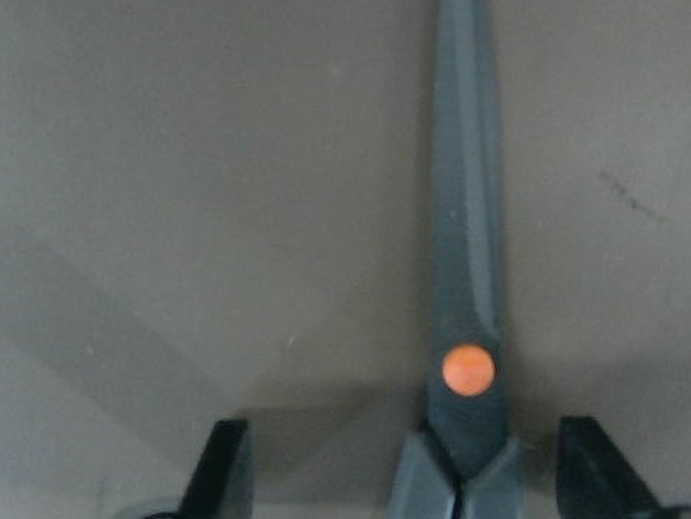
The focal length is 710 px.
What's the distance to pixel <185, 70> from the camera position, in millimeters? 133 mm
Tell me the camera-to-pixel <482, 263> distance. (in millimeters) 138 mm
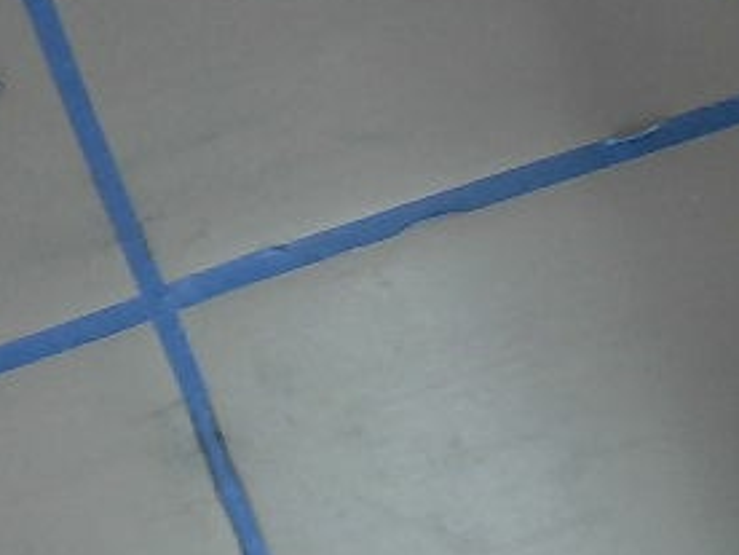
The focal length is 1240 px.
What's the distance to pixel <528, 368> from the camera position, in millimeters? 456 mm
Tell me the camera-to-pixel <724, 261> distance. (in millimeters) 442 mm
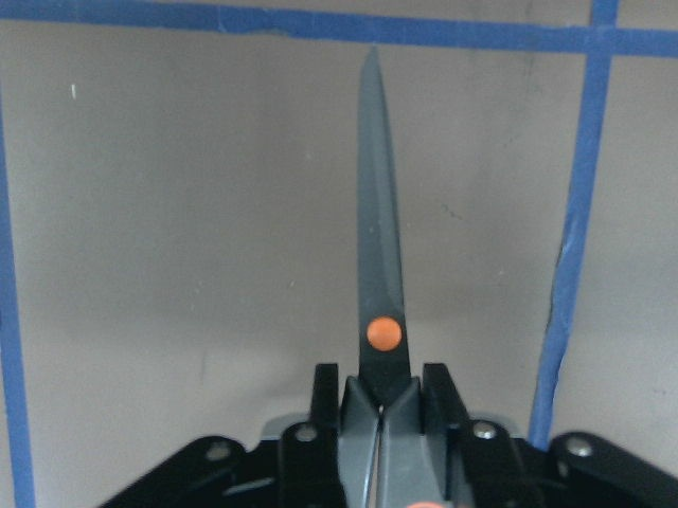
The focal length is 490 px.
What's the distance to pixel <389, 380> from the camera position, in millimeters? 153 mm
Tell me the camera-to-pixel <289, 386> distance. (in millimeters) 216 mm
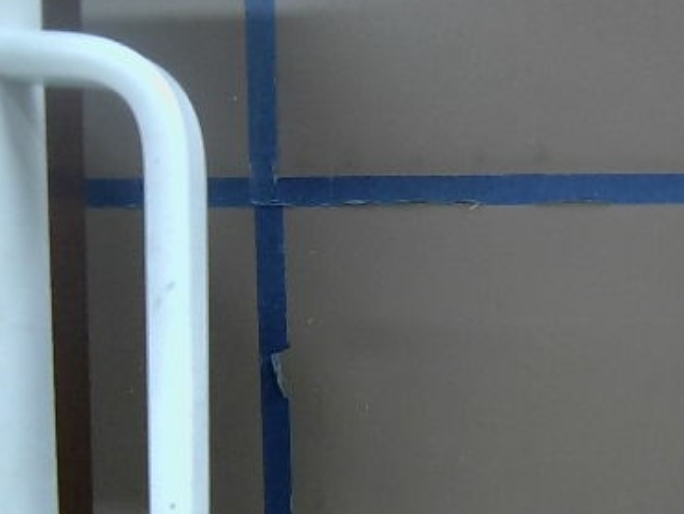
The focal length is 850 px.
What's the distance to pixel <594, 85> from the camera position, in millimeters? 274 mm
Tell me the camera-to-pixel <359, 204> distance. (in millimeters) 289 mm
